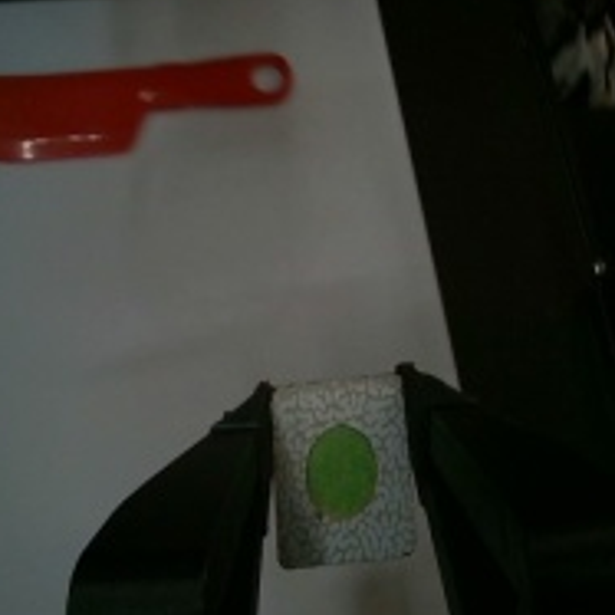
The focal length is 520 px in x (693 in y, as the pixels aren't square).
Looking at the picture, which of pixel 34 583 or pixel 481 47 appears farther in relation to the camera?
pixel 481 47

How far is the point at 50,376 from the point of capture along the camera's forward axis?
25.1 cm

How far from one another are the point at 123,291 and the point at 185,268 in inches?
1.26

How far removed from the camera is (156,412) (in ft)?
0.835

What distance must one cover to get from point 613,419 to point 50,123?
13.00 inches

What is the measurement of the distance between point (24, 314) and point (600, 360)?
1.017ft

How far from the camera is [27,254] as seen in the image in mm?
261

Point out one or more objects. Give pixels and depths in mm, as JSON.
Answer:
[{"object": "cut sushi roll", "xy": [343, 478], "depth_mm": 120}]

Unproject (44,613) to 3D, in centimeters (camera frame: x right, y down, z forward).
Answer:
(-11.8, 10.3, 23.1)

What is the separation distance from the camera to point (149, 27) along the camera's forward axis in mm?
293

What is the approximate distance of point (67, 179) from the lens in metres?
0.271

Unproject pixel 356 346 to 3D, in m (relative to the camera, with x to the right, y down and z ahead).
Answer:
(0.026, 0.016, 0.273)

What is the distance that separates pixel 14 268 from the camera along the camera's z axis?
0.259 meters

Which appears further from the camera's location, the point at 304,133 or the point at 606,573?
the point at 304,133

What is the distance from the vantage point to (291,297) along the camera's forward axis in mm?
274

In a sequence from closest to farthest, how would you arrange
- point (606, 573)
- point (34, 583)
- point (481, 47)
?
point (606, 573) → point (34, 583) → point (481, 47)

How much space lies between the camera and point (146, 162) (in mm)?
278

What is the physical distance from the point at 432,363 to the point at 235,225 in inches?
4.72
